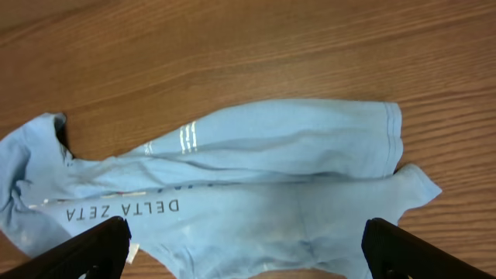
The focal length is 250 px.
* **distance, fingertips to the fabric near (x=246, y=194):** 0.235m
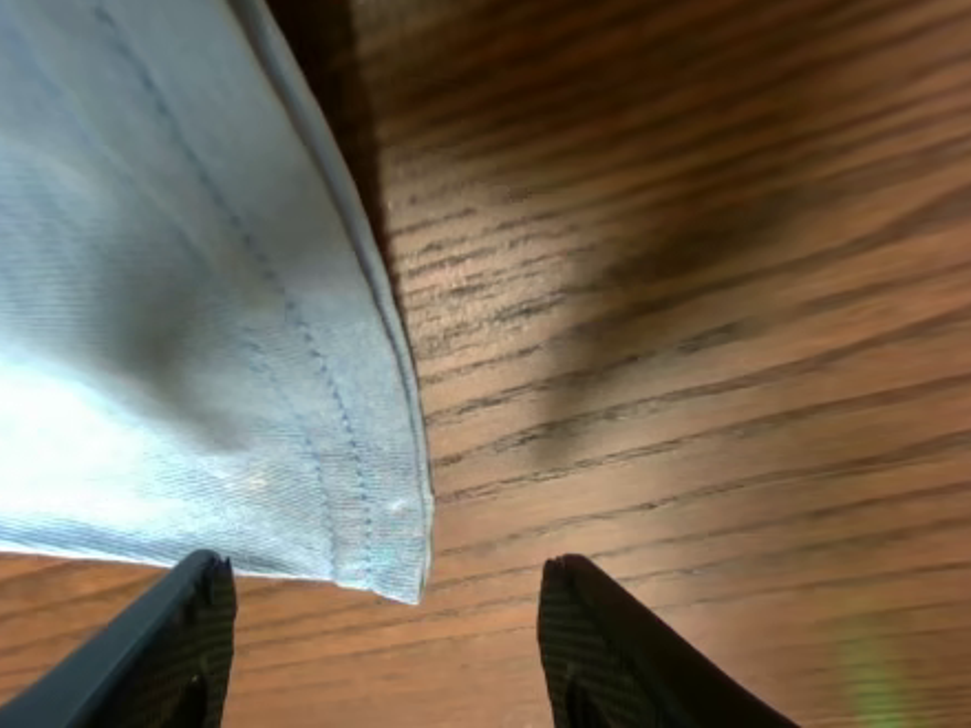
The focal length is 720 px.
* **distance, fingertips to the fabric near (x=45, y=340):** 0.054m
